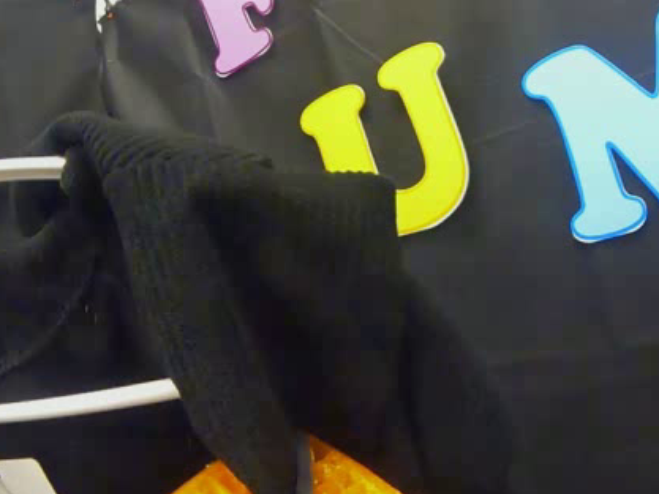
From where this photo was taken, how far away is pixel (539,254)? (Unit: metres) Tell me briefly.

0.750 m from the camera.

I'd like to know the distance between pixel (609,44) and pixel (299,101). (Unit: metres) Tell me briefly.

Approximately 0.632 m.

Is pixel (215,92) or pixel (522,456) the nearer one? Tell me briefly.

Pixel (522,456), I think.

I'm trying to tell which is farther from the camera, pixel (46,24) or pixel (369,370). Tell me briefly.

Pixel (46,24).

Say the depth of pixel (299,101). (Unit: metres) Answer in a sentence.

That's 1.023 m.

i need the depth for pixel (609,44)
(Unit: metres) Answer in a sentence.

It's about 0.622 m away.

